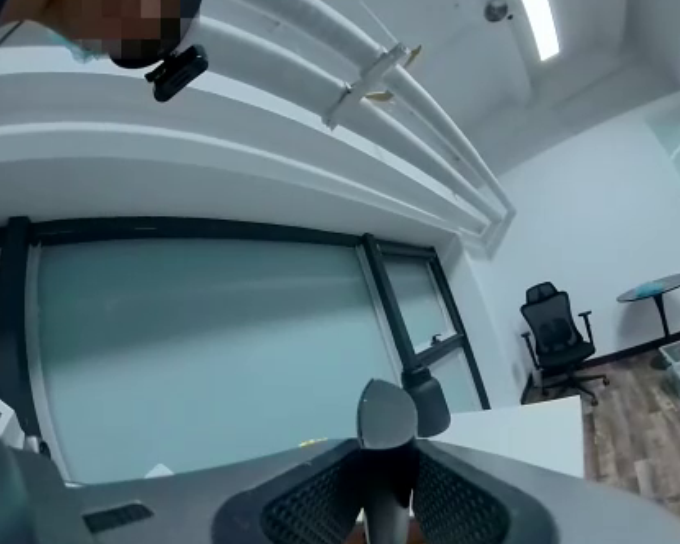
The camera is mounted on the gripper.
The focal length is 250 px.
**Question:** Can you tell if the spot at pixel (457, 249) is more than 100 centimetres away from the camera? (yes/no)
**Answer:** yes

**Question:** I need the depth offset of the spot at pixel (534, 205) relative to the spot at pixel (439, 118), please.
**Answer:** Around 118 centimetres, I think.

**Question:** Which sits further from the lens, the spot at pixel (389, 340) or the spot at pixel (534, 133)?
**Answer:** The spot at pixel (534, 133) is deeper.

**Question:** From this vantage point, how far off is the spot at pixel (346, 192)?
**Answer:** The spot at pixel (346, 192) sits about 124 centimetres away.

**Question:** What is the direct line distance between the spot at pixel (439, 118) and the spot at pixel (389, 340)?
**Answer:** Roughly 126 centimetres in a straight line.

**Question:** How far into the scene is the spot at pixel (348, 251), counting from the camera?
**Answer:** It's 163 centimetres away.

